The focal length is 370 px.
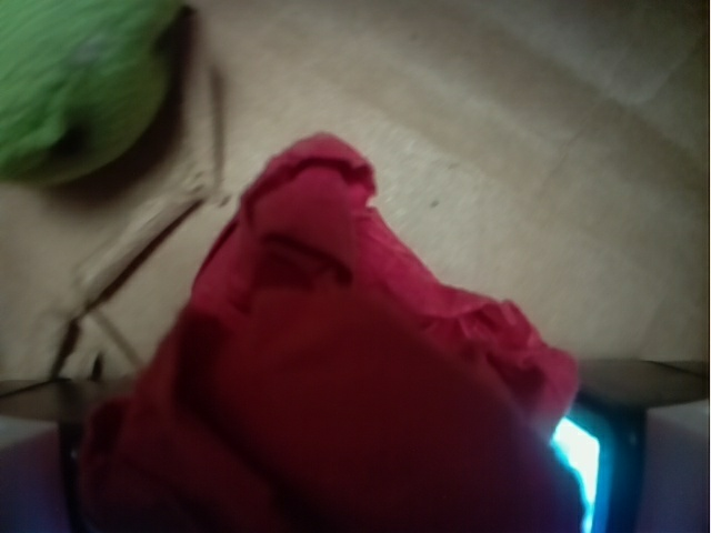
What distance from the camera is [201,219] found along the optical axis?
0.06m

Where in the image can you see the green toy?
(78,78)

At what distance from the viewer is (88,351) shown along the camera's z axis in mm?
62

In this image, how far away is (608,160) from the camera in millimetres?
62

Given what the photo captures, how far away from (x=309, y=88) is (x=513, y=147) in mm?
37

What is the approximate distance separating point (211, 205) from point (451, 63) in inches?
1.89

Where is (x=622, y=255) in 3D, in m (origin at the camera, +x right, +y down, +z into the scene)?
(0.052, -0.003, 0.064)

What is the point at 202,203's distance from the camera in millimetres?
62

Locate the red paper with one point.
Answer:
[333, 410]

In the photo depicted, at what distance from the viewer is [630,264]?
0.209 feet

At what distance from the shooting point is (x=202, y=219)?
6.2 centimetres

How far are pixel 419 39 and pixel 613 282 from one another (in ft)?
0.18

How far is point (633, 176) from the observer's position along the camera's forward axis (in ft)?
0.20

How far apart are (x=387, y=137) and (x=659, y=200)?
0.05m

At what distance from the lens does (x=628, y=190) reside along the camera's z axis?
6.2 cm

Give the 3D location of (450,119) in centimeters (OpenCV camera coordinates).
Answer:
(1.9, -2.6, 6.2)
